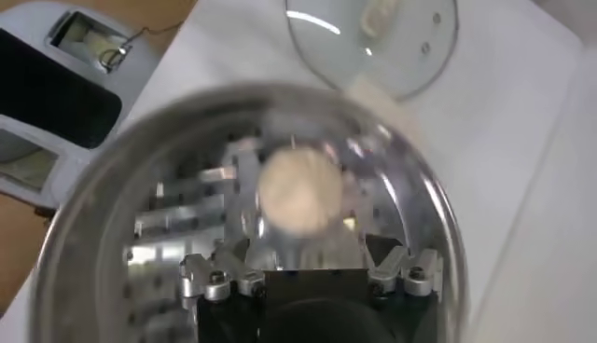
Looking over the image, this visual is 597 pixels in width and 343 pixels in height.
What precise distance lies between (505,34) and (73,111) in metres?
0.956

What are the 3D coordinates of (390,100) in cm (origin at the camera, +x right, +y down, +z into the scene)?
(7.4, -6.3, 25.2)

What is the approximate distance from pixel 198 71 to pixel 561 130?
0.596 metres

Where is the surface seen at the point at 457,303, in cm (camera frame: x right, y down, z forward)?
(12.2, 9.8, 23.6)

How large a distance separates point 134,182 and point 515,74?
0.586 metres

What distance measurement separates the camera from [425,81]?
47.7 centimetres

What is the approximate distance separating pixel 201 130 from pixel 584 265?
2.110ft

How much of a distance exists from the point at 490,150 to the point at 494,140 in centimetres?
1.9

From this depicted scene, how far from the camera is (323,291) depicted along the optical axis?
144 mm

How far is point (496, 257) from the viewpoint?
486 mm

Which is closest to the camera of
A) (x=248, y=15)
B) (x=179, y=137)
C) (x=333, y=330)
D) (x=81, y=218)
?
(x=333, y=330)

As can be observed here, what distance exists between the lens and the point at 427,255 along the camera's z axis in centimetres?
17.5

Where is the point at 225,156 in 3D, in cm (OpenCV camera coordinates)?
(-6.8, -1.9, 27.7)

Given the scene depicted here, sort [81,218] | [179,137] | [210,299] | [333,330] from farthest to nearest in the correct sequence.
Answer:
[179,137] → [81,218] → [210,299] → [333,330]

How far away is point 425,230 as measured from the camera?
0.251 meters

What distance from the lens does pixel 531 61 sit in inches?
20.28

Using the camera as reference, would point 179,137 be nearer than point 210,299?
No

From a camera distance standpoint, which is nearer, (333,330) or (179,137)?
(333,330)

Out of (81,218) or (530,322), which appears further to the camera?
(530,322)

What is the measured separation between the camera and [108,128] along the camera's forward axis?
34.39 inches

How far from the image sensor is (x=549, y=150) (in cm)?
51.2

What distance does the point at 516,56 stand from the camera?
20.09 inches

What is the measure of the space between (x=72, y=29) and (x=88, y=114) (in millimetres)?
323
